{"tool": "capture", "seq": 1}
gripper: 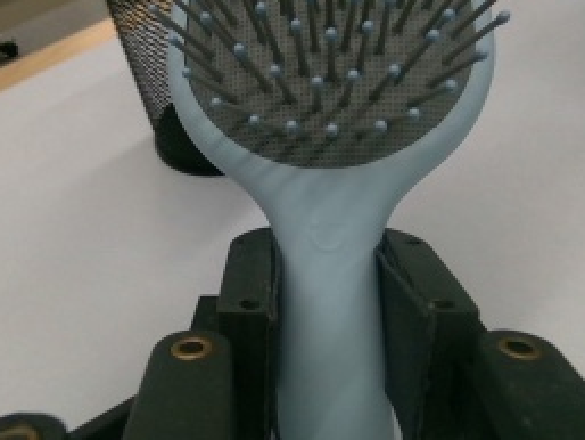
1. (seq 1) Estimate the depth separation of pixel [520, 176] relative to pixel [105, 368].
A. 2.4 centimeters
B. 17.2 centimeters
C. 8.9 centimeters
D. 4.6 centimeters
D. 4.6 centimeters
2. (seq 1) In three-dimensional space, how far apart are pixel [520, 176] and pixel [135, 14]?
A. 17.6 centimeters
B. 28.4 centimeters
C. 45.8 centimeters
A. 17.6 centimeters
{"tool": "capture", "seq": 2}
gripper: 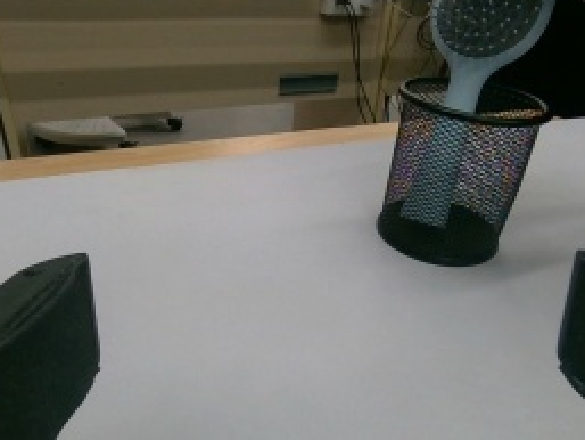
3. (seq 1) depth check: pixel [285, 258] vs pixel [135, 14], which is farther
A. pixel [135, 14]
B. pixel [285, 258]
A. pixel [135, 14]
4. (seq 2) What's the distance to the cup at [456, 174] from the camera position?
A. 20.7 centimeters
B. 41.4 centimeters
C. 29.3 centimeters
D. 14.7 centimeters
C. 29.3 centimeters
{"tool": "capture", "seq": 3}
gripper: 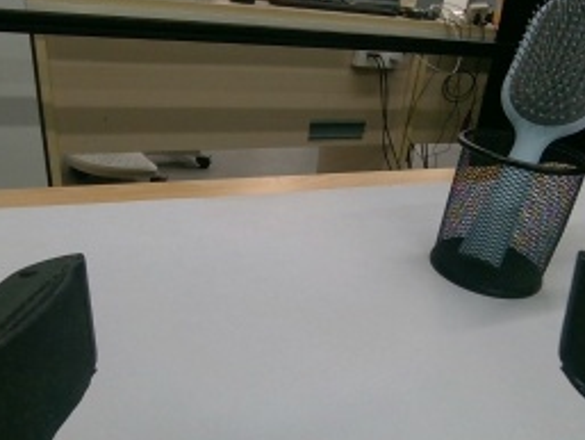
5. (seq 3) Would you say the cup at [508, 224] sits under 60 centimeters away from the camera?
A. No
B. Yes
B. Yes
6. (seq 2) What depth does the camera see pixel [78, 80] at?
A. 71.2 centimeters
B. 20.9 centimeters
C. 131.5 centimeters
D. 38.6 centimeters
C. 131.5 centimeters
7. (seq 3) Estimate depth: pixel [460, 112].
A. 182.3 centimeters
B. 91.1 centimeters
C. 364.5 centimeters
A. 182.3 centimeters
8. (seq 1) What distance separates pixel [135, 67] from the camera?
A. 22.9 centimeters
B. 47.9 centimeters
A. 22.9 centimeters
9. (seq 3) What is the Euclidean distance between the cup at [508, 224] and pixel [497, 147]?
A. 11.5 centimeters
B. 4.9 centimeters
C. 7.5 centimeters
C. 7.5 centimeters
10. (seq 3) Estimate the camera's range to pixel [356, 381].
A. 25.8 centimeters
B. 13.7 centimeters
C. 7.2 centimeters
A. 25.8 centimeters
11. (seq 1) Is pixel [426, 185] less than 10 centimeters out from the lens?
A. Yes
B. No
B. No
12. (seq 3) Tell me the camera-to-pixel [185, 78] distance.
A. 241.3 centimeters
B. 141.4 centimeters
B. 141.4 centimeters
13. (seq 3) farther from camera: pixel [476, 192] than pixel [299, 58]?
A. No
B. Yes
A. No
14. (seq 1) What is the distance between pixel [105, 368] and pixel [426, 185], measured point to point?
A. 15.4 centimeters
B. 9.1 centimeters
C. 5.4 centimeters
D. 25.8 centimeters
A. 15.4 centimeters
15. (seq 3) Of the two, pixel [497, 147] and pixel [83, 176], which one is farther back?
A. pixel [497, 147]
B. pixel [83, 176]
B. pixel [83, 176]
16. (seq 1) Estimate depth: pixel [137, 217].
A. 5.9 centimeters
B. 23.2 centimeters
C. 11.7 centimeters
B. 23.2 centimeters
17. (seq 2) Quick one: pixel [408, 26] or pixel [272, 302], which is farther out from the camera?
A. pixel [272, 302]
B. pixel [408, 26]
B. pixel [408, 26]
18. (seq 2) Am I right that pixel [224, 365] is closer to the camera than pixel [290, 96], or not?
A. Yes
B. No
A. Yes
